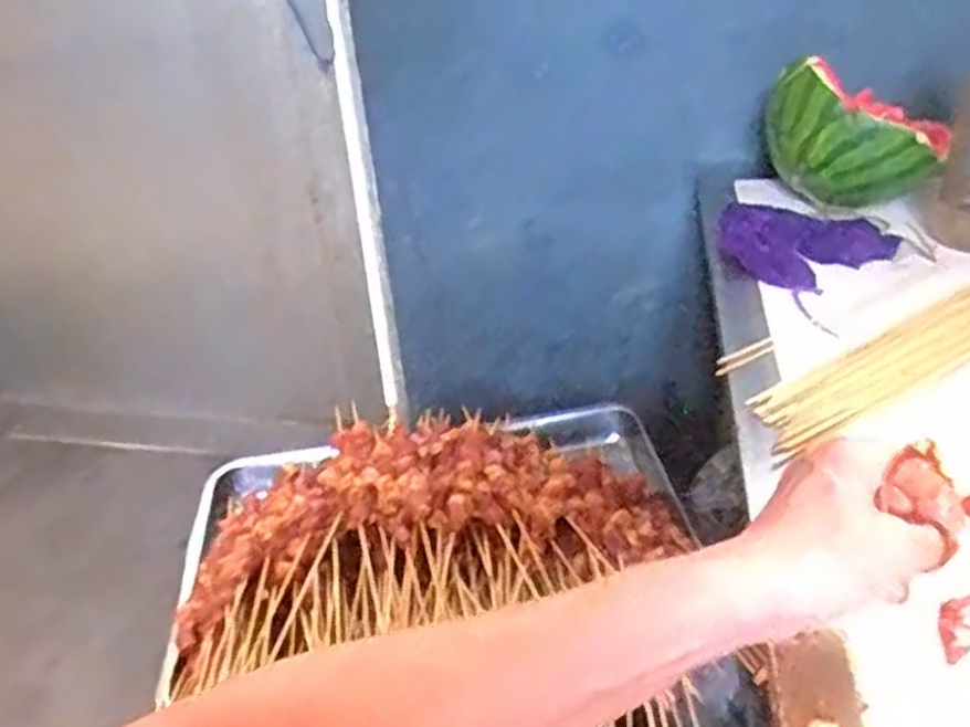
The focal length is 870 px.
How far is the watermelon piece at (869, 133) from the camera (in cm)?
85.3
